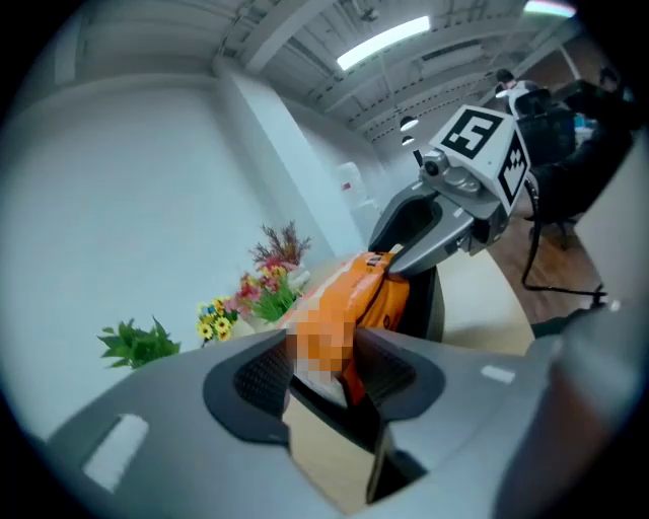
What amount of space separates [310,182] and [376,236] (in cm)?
110.5

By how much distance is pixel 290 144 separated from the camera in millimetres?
1050

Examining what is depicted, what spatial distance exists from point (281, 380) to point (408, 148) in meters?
5.407

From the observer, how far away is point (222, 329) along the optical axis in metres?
0.330

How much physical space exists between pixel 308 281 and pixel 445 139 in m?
0.605

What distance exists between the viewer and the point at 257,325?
492 millimetres

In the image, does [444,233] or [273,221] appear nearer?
[444,233]

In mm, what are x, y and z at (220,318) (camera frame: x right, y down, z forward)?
(-272, 163, 337)

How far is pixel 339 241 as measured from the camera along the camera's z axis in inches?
48.50

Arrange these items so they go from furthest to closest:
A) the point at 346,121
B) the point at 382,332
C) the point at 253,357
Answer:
the point at 346,121 → the point at 382,332 → the point at 253,357

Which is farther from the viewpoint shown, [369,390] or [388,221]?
[388,221]

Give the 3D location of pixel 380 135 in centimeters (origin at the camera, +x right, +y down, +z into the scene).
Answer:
(164.2, -357.2, 366.2)

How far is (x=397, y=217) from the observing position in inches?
6.82

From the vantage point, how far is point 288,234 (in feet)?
1.911

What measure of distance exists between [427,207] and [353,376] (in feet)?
0.626

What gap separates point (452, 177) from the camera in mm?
115

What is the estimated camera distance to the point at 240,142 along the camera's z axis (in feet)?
3.203

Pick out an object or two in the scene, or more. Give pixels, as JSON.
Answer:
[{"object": "pack", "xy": [370, 295]}]
